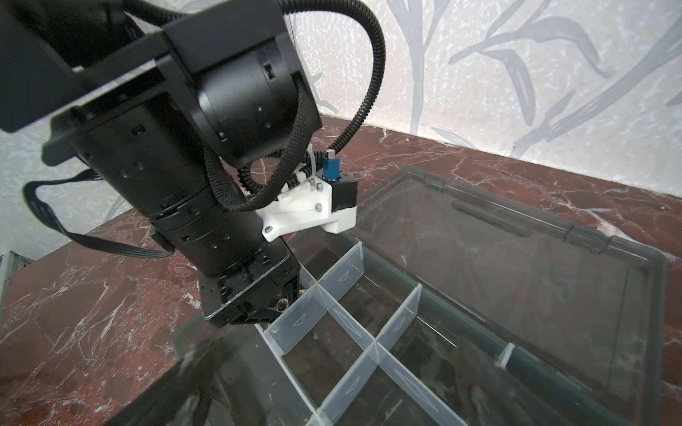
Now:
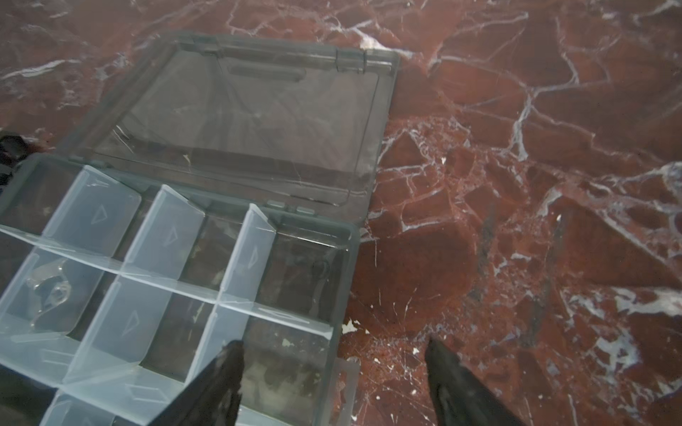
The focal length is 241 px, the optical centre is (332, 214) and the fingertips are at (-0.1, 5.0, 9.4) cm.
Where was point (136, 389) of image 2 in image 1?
out of view
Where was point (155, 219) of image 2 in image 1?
[405, 309]
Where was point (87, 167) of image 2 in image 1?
[360, 241]
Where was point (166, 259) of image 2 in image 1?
[388, 342]
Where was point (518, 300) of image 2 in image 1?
out of view
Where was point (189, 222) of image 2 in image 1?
[409, 318]
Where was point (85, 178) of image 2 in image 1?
[355, 248]
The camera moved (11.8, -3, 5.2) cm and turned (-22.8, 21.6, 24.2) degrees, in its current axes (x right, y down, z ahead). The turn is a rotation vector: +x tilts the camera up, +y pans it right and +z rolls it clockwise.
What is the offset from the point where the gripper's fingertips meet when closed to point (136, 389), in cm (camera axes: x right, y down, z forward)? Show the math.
Match in image 1: out of view, so can't triangulate
Depth ≈ 15.5 cm
Right of the camera ≈ -12.7 cm
Down from the camera ≈ 10.7 cm
From the fingertips = (right, down, depth) − fingertips = (-12.7, 10.7, 15.5) − (-0.1, 5.0, 9.4) = (-12.6, 5.7, 6.1) cm
Between the fingers? no
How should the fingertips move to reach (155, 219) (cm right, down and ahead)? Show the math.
Match in image 1: (405, 309)
Lens distortion: small
Without the rotation = (405, 309) rotated by (22.8, -21.6, -24.2) degrees = (322, 192)
Disparity in x = 322 − 155 = 167 px
Pixels from centre = 322 − 332 = -10 px
Depth = (focal length × move right − pixels from centre × move ahead) / disparity = (241 × 11.8 − (-10) × 5.2) / 167 = (2843.8 − (-52)) / 167 = 2895.8 / 167 = 17.3 cm
Right of the camera = (x − centre x) × depth / focal length = (155 − 332) × 17.3 / 241 = -12.7 cm
Down from the camera = (y − centre y) × depth / focal length = (219 − 214) × 17.3 / 241 = 0.4 cm
From the fingertips = (right, down, depth) − fingertips = (-12.7, 0.4, 17.3) − (-0.1, 5.0, 9.4) = (-12.6, -4.6, 7.9) cm
Between the fingers? no
